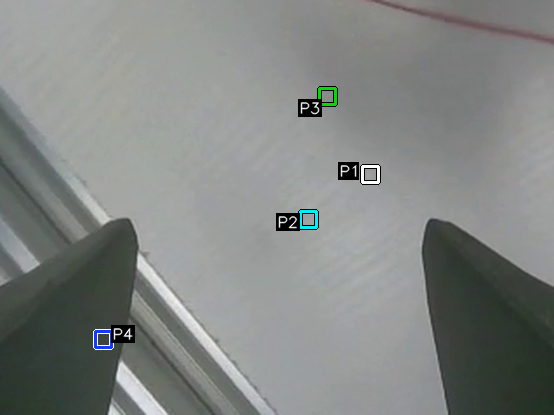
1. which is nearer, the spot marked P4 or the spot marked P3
The spot marked P4 is closer to the camera.
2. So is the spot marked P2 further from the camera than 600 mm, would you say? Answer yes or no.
no
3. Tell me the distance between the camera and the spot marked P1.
Depth: 238 mm.
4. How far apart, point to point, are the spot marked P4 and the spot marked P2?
They're about 130 mm apart.
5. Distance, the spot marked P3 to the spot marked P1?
Around 32 mm.
